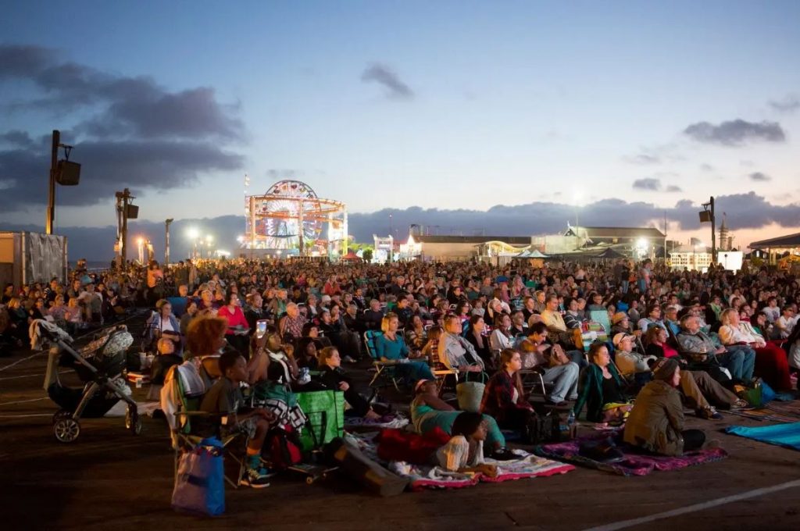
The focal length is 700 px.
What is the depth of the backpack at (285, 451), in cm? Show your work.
Opposite edges: (279, 428), (279, 470)
Physical size ≈ 33.8 cm
Size in pixels = 470 − 428 = 42 px
Depth = focal length × physical size / size in pixels = 700 × 33.8 / 42 = 563.3 cm
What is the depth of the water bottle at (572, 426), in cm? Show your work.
Opposite edges: (570, 410), (573, 438)
Physical size ≈ 27.6 cm
Size in pixels = √((573 − 570)² + (438 − 410)²) = 28 px
Depth = focal length × physical size / size in pixels = 700 × 27.6 / 28 = 690.0 cm
